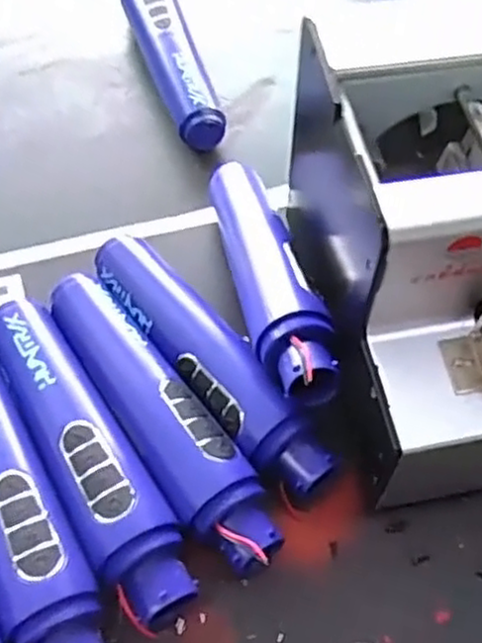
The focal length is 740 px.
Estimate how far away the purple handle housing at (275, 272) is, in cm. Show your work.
Opposite edges: (241, 164), (313, 405)
Real size ≈ 13.1 cm
Size in pixels = √((313 − 241)² + (405 − 164)²) = 252 px
Distance from the camera = focal length × real size ÷ size in pixels = 740 × 13.1 ÷ 252 = 38.5 cm
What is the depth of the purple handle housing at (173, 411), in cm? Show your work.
Opposite edges: (63, 279), (267, 565)
Real size ≈ 16.9 cm
Size in pixels = √((267 − 63)² + (565 − 279)²) = 351 px
Distance from the camera = focal length × real size ÷ size in pixels = 740 × 16.9 ÷ 351 = 35.6 cm
